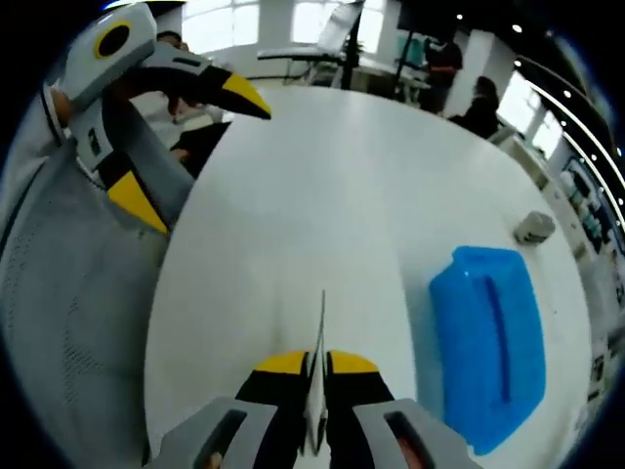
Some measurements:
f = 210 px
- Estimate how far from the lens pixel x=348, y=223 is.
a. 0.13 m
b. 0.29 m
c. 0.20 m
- c
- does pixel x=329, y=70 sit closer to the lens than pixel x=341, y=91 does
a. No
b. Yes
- a
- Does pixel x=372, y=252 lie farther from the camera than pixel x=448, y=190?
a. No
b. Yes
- a
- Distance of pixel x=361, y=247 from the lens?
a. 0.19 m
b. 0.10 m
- a
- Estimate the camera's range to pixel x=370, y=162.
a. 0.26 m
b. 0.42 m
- a
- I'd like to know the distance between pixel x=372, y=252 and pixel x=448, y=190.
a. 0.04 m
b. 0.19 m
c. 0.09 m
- b
